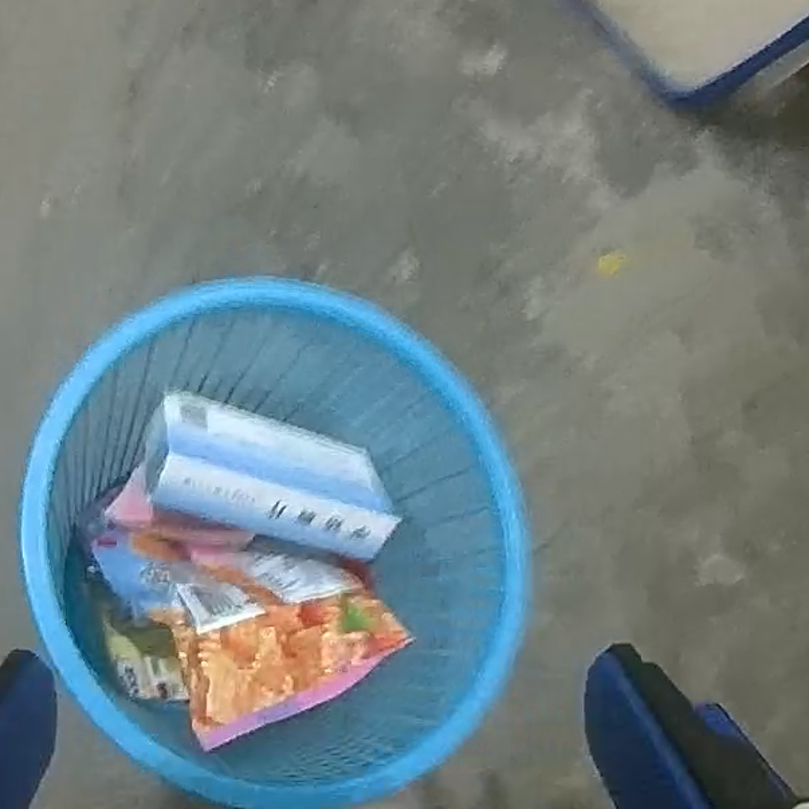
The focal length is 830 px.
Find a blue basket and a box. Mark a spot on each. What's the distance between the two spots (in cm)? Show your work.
Blue basket: at (286, 349), depth ≈ 44.2 cm
Box: at (226, 464), depth ≈ 41.0 cm
Difference in the image plane ≈ 6.8 cm
Depth difference = 44.2 - 41.0 = 3.2 cm
Distance = sqrt(difference in the image plane^2 + depth difference^2) = sqrt(6.8^2 + 3.2^2) = 7.5 cm
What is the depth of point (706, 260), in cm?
90.4
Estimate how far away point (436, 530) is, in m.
0.47
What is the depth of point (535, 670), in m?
0.65
